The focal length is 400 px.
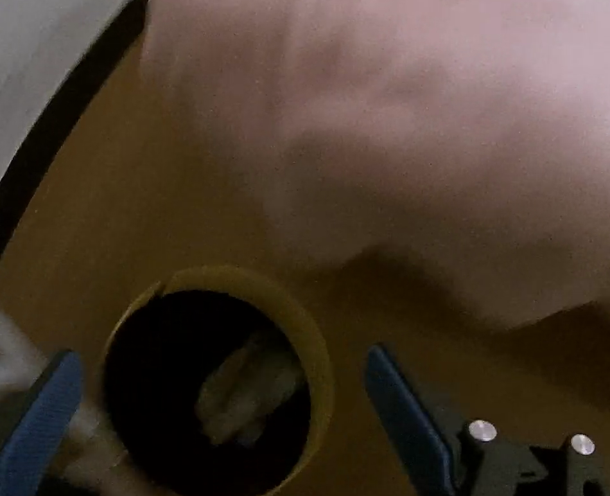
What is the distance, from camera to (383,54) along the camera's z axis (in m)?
0.213

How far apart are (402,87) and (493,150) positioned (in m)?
0.062

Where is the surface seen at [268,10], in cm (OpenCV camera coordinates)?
(-1.9, -16.5, 24.0)

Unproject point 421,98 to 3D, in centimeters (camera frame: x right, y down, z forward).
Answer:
(6.8, -8.2, 20.5)

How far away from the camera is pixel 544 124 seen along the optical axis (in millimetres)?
173

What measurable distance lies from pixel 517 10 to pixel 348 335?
276mm

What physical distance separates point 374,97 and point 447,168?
0.058 metres

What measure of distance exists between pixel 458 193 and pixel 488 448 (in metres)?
0.161

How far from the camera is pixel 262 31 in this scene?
0.791ft

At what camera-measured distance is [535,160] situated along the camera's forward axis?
180 millimetres

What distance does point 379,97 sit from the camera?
0.216 meters

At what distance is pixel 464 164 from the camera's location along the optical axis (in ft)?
0.660

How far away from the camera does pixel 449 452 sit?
0.239 ft

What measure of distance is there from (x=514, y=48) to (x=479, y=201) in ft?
0.302

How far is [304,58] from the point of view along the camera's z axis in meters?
0.232

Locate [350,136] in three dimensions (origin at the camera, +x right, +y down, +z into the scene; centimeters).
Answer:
(2.8, -6.4, 22.4)

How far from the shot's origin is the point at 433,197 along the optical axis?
21.6 centimetres

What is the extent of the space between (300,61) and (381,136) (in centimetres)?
7.3
